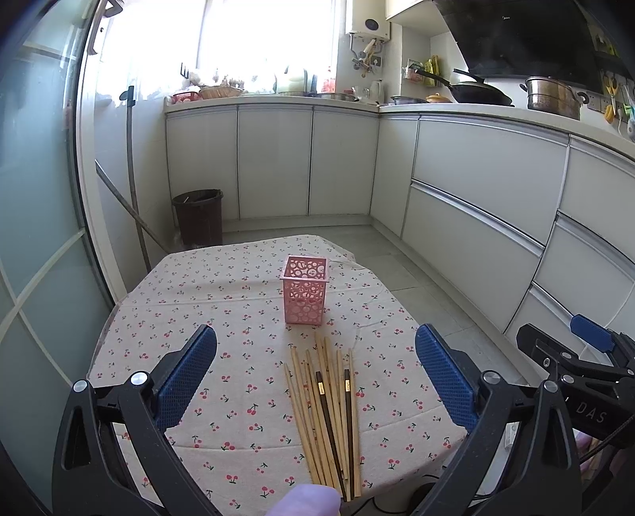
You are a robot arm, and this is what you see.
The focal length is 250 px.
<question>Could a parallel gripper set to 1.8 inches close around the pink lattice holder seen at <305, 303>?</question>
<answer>No.</answer>
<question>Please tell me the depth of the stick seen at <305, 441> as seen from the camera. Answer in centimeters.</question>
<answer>Depth: 23.8 centimeters.</answer>
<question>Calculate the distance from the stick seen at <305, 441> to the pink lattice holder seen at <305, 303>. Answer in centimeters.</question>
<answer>Close to 22.4 centimeters.</answer>
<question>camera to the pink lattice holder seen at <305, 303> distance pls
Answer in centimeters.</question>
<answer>Maybe 40.7 centimeters.</answer>
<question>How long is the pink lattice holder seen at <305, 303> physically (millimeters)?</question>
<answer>About 120 millimeters.</answer>
